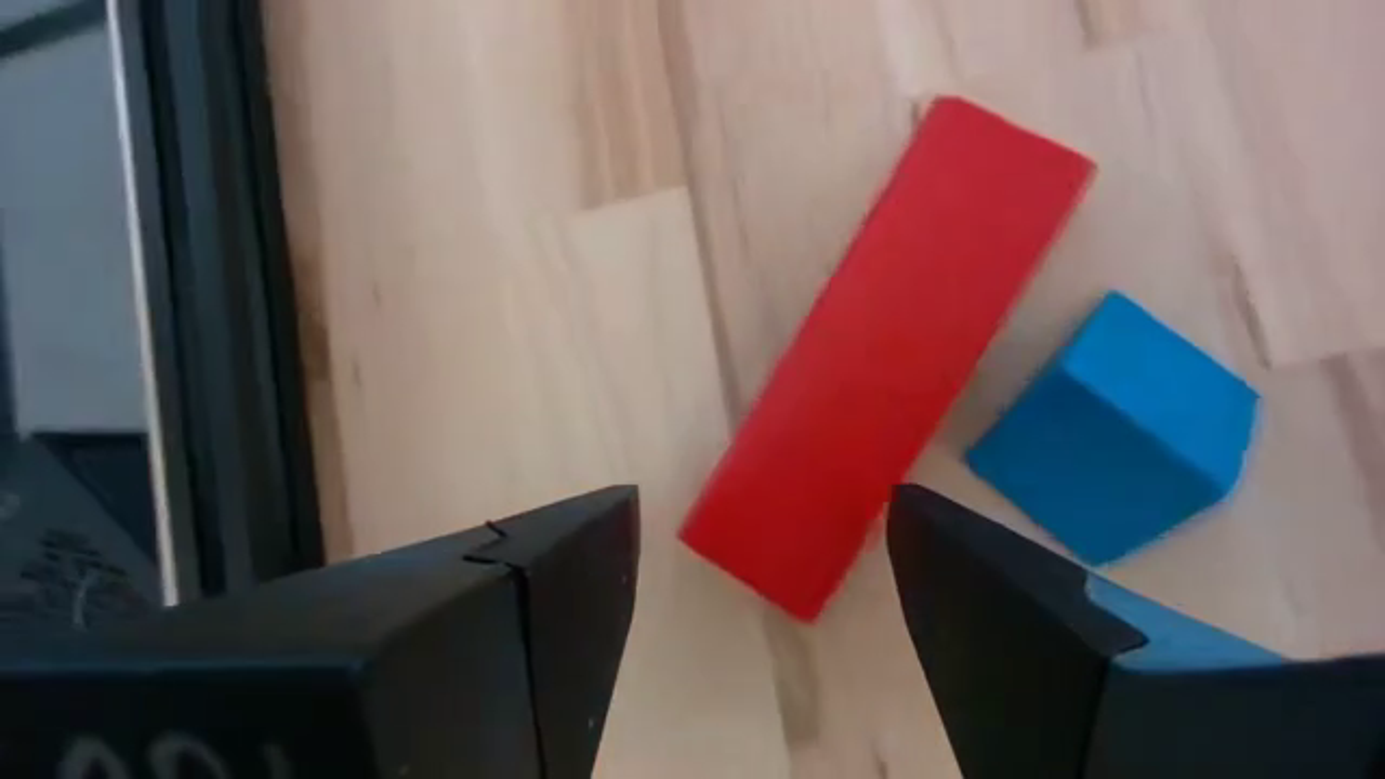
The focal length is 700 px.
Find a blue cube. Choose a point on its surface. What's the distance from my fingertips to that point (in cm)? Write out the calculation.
Where the fingertips would meet: at (764, 519), depth: about 11.0 cm
Blue cube: at (1115, 433), depth: about 10.5 cm
Ahead = object depth - fingertip depth = 10.5 - 11.0 = -0.5 cm
Right of the fingertips: about 5.3 cm
Down from the fingertips: about -1.3 cm
Total distance = sqrt(ahead^2 + right^2 + down^2) = sqrt((-0.5)^2 + 5.3^2 + (-1.3)^2) = 5.5 cm
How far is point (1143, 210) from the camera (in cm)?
12.2
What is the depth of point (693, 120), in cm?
14.2
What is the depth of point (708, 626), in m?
0.14
